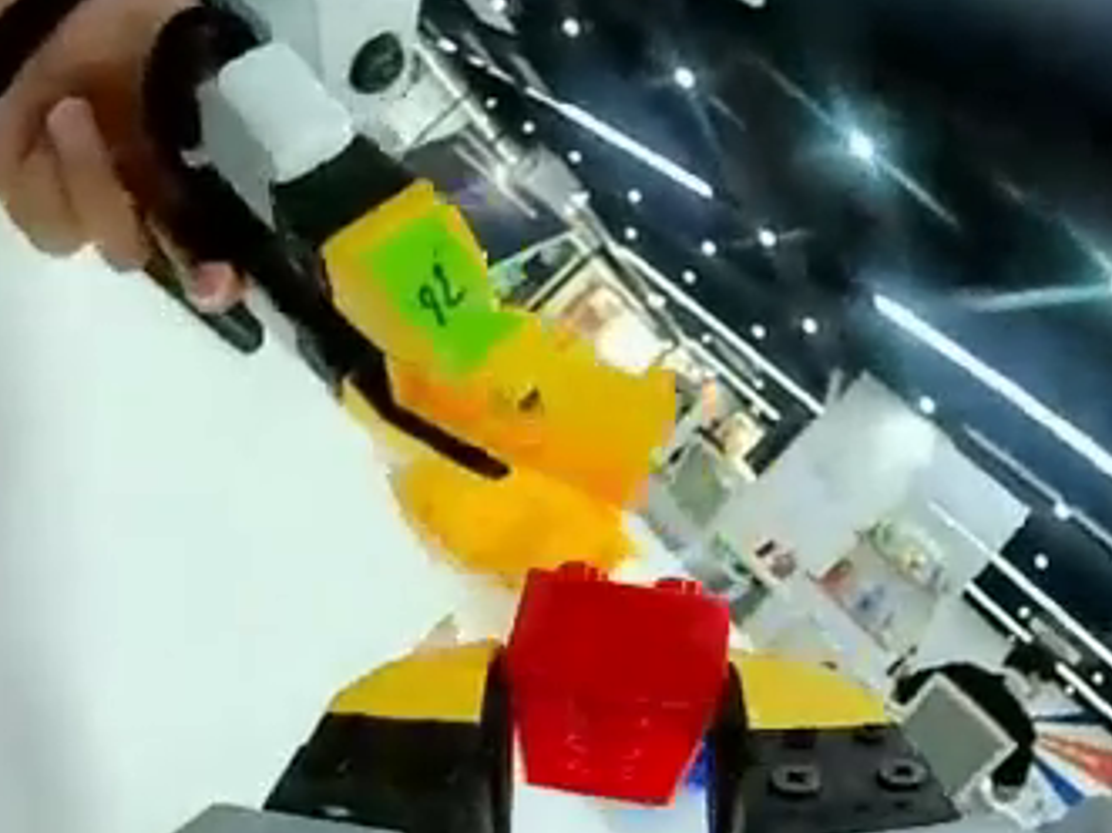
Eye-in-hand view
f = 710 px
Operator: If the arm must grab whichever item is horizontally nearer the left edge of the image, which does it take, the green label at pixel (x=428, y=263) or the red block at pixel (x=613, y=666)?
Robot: the green label
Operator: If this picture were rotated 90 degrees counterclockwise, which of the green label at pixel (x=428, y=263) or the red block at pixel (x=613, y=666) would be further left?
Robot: the green label
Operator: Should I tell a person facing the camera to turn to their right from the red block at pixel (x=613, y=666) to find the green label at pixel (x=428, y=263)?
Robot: yes
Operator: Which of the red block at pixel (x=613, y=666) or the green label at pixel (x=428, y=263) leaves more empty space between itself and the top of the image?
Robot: the red block
